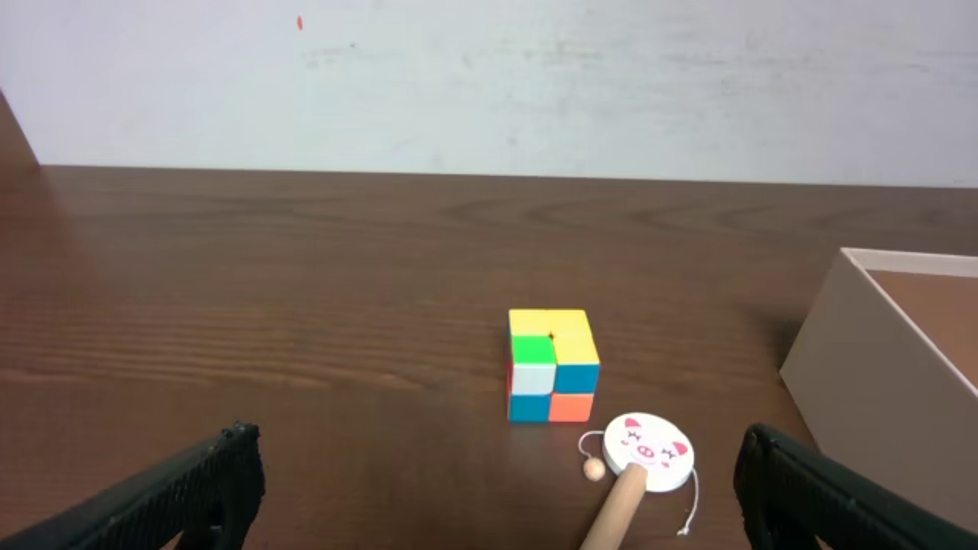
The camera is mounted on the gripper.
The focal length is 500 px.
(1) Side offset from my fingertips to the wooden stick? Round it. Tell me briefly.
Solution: Something like 0.06 meters to the right.
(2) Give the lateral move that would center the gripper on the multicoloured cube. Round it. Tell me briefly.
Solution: Maybe 0.03 meters to the right.
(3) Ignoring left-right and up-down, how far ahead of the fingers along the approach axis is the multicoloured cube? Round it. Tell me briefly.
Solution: Looks like 0.16 meters.
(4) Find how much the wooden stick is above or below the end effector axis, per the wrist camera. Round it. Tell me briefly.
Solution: 0.14 meters down relative to the gripper axis.
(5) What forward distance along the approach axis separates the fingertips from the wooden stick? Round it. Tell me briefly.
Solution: Approx. 0.09 meters.
